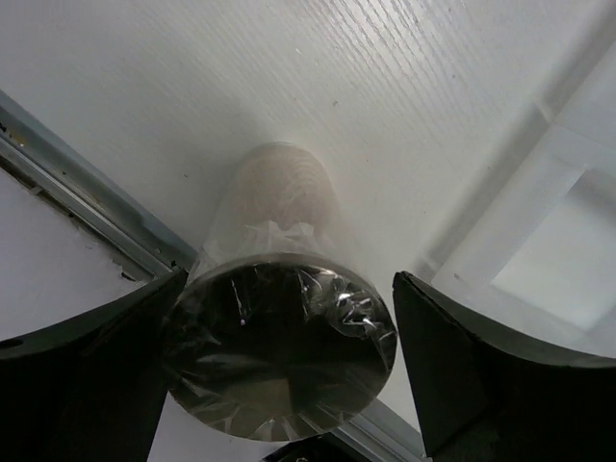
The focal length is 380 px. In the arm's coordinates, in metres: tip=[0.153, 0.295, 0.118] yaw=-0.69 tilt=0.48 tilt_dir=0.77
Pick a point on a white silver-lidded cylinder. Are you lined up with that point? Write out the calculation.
White silver-lidded cylinder: pixel (279, 337)
Spot straight below the gripper: (292, 278)
Gap right in the image ≈ -0.004 m
Gap up in the image ≈ 0.011 m, ignoring height (the point only appears below the landing spot because of the viewpoint)
Image right, in the arm's axes = (cos(yaw), sin(yaw)) = (cos(-0.69), sin(-0.69)) = (0.771, -0.637)
Image up, in the arm's axes = (-sin(yaw), cos(yaw)) = (0.637, 0.771)
Move = gap right · image right + gap up · image up = -0.004 · (0.771, -0.637) + 0.011 · (0.637, 0.771) = (0.004, 0.011) m
New position = tip + move = (0.153, 0.295) + (0.004, 0.011) = (0.157, 0.306) m
Length of the move = √(0.004² + 0.011²) = 0.012 m
Lined up (within 0.02 m)? 0.012 < 0.02, so yes
